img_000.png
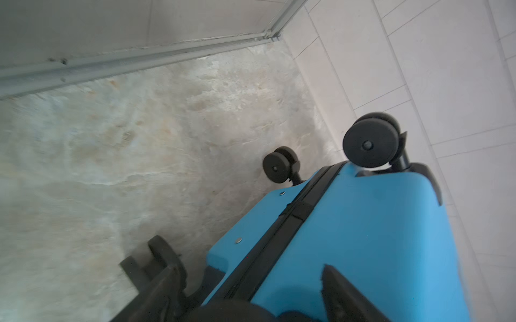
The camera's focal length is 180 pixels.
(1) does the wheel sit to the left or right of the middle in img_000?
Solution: right
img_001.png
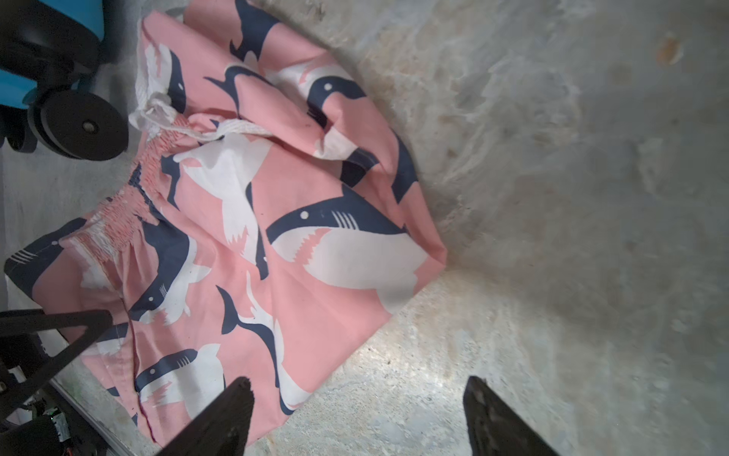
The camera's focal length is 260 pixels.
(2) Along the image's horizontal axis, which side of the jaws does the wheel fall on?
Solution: left
